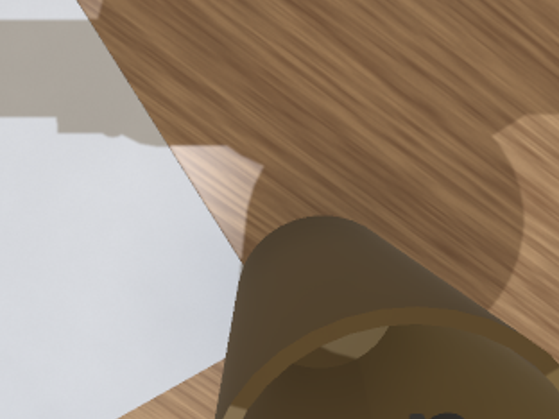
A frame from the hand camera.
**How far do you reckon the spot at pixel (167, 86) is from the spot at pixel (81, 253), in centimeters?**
5.3cm.

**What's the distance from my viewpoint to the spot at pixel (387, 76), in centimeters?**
23.0cm.

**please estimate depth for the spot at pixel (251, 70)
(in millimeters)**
226mm.

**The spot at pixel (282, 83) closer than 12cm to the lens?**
No.

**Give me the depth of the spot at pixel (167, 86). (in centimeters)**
22.5cm.

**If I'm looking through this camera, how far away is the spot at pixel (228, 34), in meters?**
0.223m.

